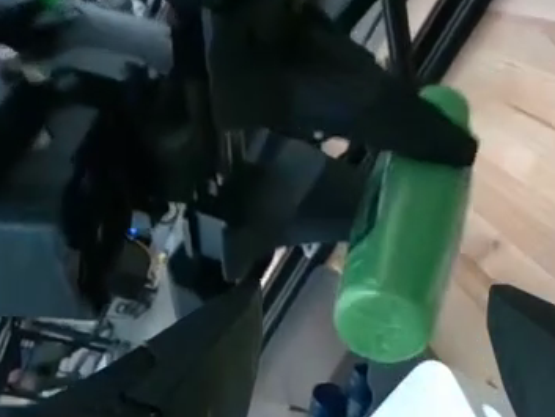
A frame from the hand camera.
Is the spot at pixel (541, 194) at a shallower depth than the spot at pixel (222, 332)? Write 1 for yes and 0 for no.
0

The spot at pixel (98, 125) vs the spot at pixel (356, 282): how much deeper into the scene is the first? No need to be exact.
0.02 m

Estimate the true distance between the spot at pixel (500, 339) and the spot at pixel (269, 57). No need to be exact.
0.09 m

